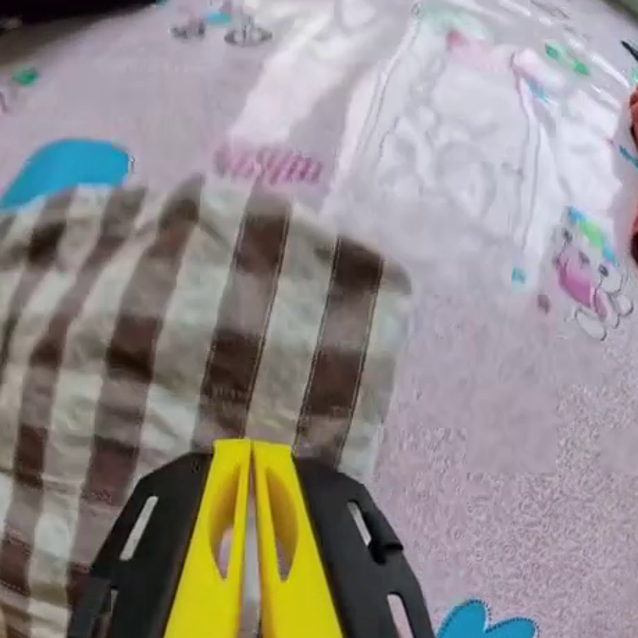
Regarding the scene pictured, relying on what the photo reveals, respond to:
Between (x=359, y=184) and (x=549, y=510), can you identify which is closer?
(x=549, y=510)

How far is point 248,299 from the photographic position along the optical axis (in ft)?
0.666

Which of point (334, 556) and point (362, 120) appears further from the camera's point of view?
point (362, 120)

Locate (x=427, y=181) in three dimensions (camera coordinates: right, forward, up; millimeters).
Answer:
(95, 340, 123)

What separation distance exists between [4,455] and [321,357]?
205 mm

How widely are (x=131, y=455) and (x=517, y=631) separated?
0.284 metres

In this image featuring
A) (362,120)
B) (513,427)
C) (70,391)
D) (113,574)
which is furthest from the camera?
(362,120)

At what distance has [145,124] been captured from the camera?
351 mm

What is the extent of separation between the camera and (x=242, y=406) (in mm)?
183

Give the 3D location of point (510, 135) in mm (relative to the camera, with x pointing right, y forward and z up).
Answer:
(209, 395, 208)

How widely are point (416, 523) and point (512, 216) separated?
275mm

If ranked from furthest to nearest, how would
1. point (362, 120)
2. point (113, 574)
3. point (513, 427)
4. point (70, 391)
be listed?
point (362, 120) > point (513, 427) > point (70, 391) > point (113, 574)

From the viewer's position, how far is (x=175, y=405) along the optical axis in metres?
0.179

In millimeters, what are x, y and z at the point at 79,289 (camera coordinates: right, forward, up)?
(-139, 206, 25)

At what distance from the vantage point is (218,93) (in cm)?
37.3

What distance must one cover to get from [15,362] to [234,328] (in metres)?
0.136

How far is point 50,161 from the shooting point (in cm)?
32.6

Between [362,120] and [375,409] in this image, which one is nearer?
[375,409]

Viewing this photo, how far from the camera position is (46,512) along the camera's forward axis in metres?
0.157

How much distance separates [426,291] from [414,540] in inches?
6.80

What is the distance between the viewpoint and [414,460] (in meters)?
0.236

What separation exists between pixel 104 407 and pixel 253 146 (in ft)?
0.859

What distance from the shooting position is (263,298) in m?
0.205
